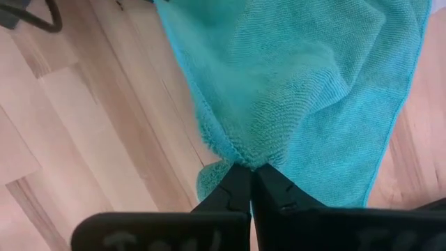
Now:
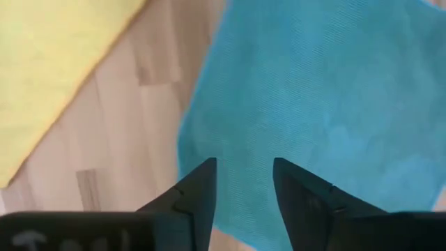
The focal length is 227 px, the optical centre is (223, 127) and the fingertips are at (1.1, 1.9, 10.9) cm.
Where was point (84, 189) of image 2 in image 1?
[19, 195]
